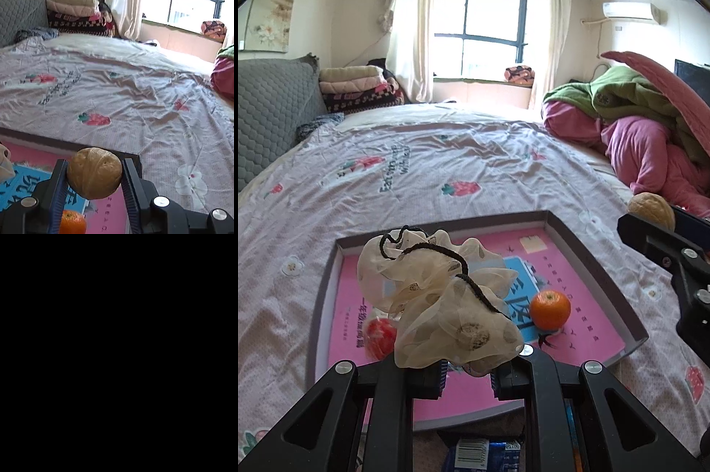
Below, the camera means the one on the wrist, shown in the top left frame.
How wide does the tan wrinkled walnut seen at x=94, y=173 measure?
=> 0.03 m
distance camera the tan wrinkled walnut seen at x=94, y=173
=> 0.10 m
